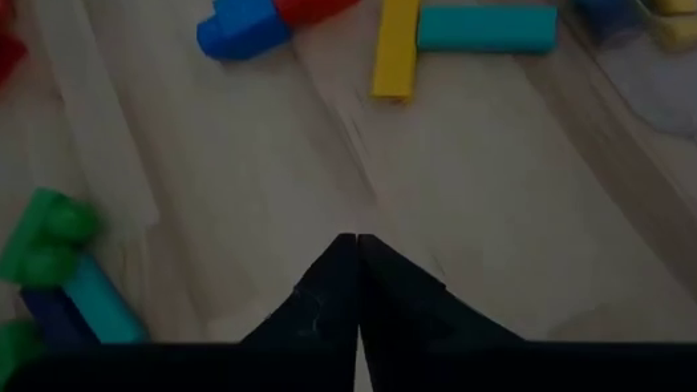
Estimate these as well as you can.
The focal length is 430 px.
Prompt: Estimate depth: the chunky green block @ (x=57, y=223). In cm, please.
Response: 28.5

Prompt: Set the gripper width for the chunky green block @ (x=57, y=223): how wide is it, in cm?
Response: 4.5

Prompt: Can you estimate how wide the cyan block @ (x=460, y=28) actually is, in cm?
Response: 2.5

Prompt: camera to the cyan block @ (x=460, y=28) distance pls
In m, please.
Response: 0.254

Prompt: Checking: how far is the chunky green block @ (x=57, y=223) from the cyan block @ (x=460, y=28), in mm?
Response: 285

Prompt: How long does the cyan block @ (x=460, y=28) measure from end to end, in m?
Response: 0.075

